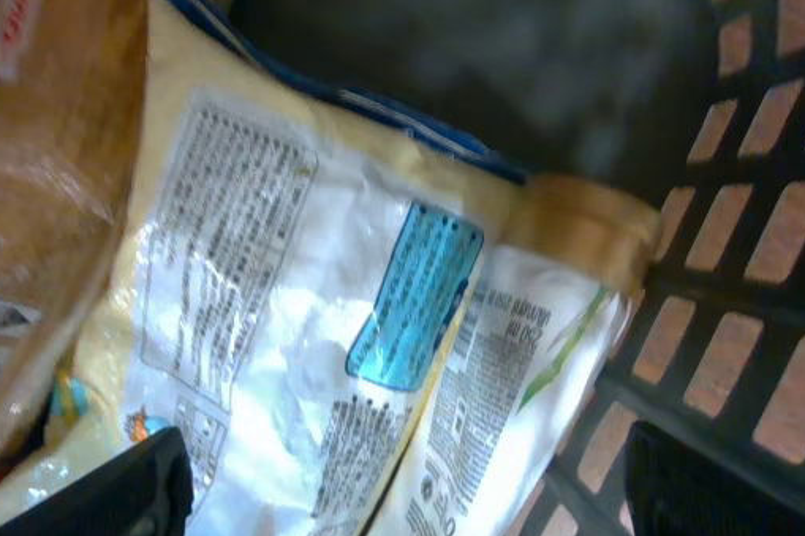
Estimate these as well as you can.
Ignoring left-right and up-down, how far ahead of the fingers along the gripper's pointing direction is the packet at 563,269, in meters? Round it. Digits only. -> 0.07
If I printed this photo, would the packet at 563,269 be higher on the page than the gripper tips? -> yes
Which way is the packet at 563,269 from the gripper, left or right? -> right
